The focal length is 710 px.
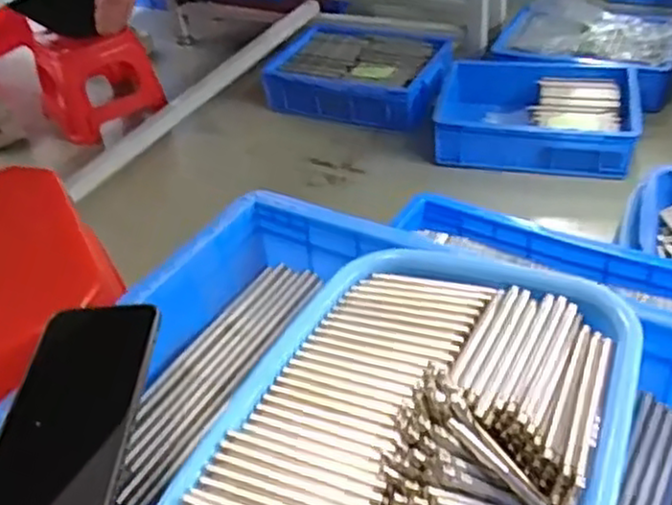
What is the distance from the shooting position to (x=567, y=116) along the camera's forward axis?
1473 millimetres

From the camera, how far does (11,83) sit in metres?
2.006

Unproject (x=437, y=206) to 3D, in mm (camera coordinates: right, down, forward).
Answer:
(129, -58, 906)

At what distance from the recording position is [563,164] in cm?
141.3

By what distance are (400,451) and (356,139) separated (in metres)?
1.377

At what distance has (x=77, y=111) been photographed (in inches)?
66.71

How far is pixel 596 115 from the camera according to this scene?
1468mm

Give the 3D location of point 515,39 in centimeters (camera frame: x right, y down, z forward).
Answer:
(43.5, -51.5, 173.0)

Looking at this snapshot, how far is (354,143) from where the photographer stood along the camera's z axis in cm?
168.6

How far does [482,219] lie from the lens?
884 millimetres

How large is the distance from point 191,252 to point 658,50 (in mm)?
1378

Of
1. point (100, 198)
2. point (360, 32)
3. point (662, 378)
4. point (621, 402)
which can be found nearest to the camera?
point (621, 402)

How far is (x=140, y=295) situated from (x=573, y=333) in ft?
0.965

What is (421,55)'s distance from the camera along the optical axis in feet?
5.672

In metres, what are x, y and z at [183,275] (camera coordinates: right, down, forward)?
(-0.114, 0.017, 0.533)

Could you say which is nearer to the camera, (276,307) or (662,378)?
(662,378)

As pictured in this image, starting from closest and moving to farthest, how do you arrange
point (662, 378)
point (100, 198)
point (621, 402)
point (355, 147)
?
1. point (621, 402)
2. point (662, 378)
3. point (100, 198)
4. point (355, 147)

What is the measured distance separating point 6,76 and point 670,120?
5.645 feet

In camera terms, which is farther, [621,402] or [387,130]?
[387,130]

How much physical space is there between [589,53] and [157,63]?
127.8 centimetres

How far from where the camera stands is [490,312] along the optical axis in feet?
1.503

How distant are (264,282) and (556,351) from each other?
0.257 metres
